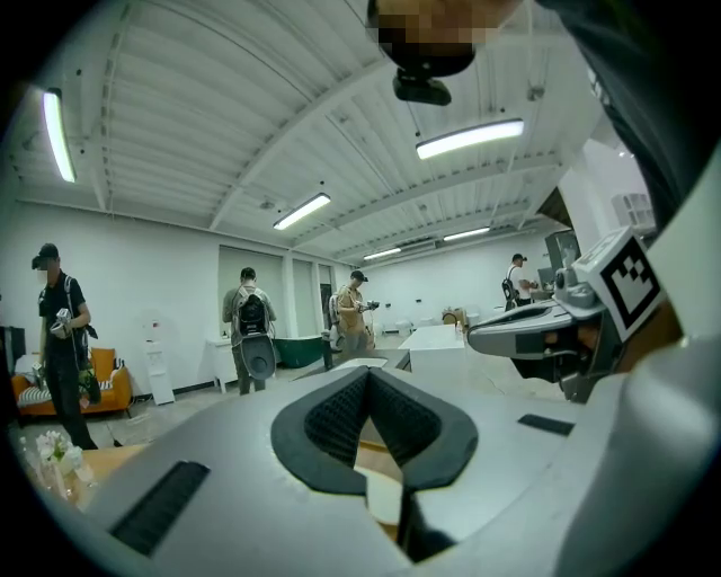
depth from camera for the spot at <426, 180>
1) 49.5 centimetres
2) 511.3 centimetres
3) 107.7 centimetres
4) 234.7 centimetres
4
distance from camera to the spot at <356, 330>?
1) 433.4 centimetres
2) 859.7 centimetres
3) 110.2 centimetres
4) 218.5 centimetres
4
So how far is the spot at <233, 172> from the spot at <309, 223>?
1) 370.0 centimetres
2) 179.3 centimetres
2
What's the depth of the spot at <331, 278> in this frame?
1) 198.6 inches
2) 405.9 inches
1
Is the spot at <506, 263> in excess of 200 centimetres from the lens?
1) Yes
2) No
1
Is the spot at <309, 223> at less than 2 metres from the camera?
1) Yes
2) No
2
